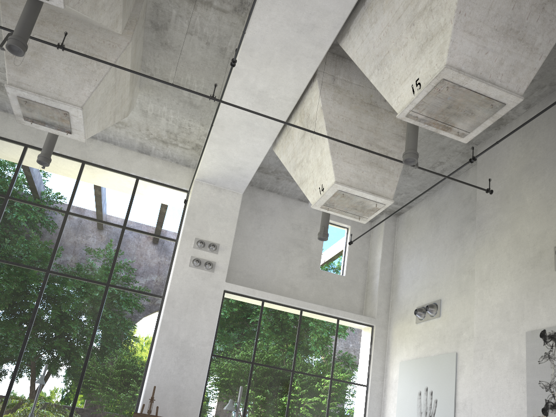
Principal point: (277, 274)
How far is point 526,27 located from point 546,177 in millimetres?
3911

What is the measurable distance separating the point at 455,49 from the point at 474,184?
21.7 feet

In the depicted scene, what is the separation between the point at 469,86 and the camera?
19.7 feet

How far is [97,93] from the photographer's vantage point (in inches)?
311

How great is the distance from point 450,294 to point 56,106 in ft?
30.4

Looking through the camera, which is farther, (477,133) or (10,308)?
(10,308)

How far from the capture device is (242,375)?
1067 inches

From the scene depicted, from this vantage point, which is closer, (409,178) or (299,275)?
(409,178)

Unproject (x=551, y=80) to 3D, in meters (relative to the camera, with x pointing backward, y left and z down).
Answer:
(-9.07, -5.21, -3.69)

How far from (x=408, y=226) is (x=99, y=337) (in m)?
18.1

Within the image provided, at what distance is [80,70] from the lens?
25.4ft

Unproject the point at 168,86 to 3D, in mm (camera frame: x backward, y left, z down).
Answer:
(-10903, 2514, -4316)

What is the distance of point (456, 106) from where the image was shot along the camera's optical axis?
250 inches

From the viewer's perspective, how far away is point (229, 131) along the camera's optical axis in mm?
10901

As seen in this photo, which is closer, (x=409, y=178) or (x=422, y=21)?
(x=422, y=21)

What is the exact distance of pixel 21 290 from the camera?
73.1ft

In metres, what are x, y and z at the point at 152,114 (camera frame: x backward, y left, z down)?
(-12.01, 3.15, -4.04)

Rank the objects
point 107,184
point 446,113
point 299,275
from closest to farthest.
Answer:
point 446,113 < point 299,275 < point 107,184

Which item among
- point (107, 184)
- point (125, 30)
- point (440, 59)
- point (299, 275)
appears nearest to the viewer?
point (440, 59)

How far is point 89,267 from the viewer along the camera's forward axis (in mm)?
27715

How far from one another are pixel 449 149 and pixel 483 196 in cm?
164

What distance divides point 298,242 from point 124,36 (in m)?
7.96

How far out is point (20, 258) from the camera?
25.4 m
